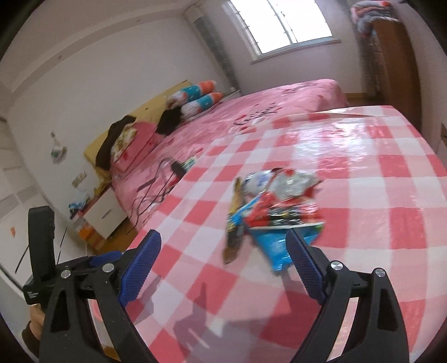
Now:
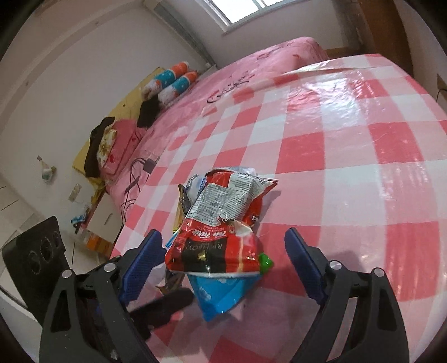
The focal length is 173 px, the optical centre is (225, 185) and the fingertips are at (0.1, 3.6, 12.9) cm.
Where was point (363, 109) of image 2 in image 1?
[375, 146]
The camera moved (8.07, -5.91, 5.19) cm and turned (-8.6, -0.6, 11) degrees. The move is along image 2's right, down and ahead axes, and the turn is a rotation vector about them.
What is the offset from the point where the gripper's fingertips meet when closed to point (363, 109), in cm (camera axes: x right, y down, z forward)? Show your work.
Match in image 1: (375, 146)
Lens distortion: too large to triangulate
Estimated depth: about 14.3 cm
Right of the camera: about 16.8 cm
Down from the camera: about -9.2 cm
From the fingertips = (right, down, depth) - fingertips = (16.8, -9.2, 14.3) - (0.1, 3.6, 12.9) = (16.7, -12.8, 1.4) cm
Between the fingers? no
